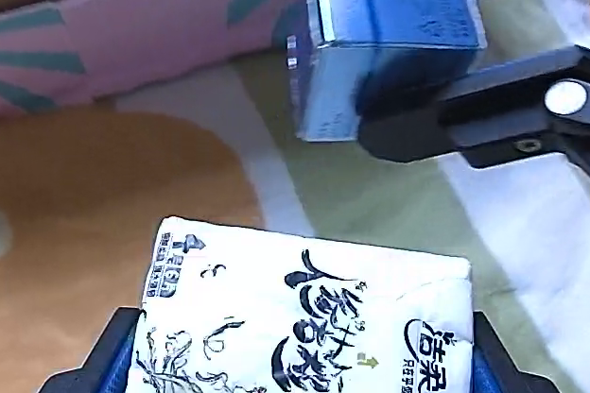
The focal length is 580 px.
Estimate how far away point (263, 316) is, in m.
0.106
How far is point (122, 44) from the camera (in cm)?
24.4
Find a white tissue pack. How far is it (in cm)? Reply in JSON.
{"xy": [302, 362], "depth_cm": 10.3}
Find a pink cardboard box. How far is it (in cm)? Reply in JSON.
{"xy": [112, 41], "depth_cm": 24.0}
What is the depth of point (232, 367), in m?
0.101
